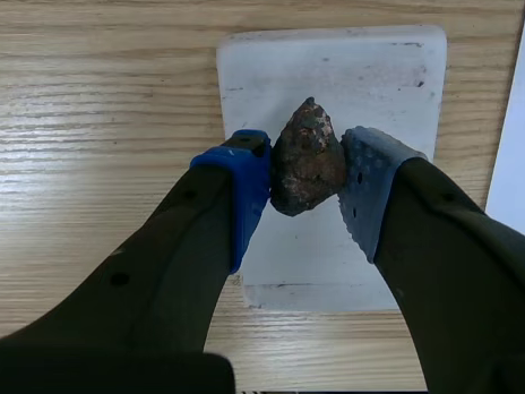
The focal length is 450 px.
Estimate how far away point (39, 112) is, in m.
0.139
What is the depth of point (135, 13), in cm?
12.3
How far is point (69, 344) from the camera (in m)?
0.062
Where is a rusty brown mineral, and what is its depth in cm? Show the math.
Position in the image: (308, 155)
Edge pixels: (272, 156), (344, 157)
Span in the image = √((344 - 272)² + (157 - 156)²) = 72 px
True span ≈ 2.1 cm
Depth = focal length · true span / span in the image = 450 · 2.1 / 72 = 13.1 cm
